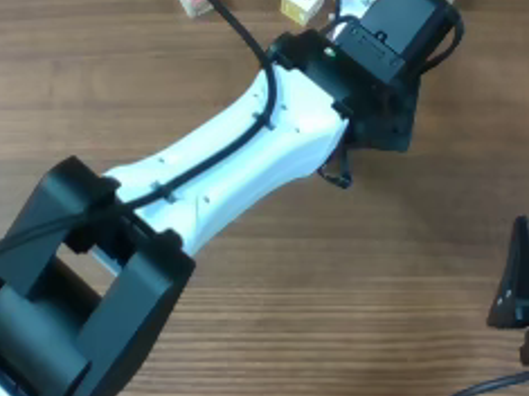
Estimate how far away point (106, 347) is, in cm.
52.7
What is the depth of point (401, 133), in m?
0.831
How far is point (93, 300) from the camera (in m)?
0.567
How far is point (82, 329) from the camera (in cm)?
54.8
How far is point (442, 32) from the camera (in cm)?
72.7
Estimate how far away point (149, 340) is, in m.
0.545
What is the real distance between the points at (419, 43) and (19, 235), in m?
0.337
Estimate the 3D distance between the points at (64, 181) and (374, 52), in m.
0.280
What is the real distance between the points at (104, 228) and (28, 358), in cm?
8.1
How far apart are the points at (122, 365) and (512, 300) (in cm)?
29.4
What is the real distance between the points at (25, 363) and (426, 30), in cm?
36.8
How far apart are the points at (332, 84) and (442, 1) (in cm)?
11.4
